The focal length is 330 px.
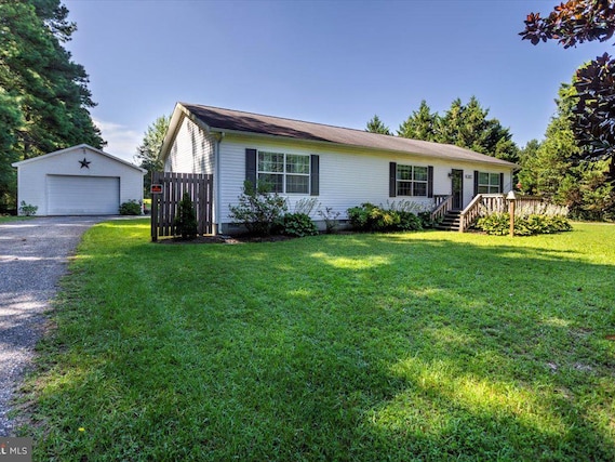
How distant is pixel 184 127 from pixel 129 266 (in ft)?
30.9

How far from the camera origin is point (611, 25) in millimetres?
2759

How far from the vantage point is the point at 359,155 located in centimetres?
1285

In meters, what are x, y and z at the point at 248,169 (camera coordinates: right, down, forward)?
(-1.87, -1.93, 10.38)

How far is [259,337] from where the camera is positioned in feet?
9.85

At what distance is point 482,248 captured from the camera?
804 cm

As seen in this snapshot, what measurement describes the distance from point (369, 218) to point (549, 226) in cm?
639

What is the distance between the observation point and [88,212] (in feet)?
58.8

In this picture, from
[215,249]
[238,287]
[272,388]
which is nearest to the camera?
[272,388]

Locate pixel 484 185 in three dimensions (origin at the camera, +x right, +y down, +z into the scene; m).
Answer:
(9.22, -2.37, 17.50)

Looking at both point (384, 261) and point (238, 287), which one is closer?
point (238, 287)

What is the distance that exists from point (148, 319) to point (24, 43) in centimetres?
2326

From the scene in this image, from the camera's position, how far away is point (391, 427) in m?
1.86

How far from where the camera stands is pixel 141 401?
6.70 feet

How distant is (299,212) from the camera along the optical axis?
1130 cm

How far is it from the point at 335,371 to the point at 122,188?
1989 cm

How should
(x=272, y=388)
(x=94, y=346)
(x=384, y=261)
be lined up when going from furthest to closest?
(x=384, y=261), (x=94, y=346), (x=272, y=388)

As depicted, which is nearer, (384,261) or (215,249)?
(384,261)

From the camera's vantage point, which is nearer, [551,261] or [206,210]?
[551,261]

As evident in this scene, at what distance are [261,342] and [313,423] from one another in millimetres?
1107

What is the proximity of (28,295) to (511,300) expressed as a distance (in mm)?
5892

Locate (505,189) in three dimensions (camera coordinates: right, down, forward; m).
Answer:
(11.01, -2.29, 18.74)

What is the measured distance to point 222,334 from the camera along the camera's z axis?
3.03 m
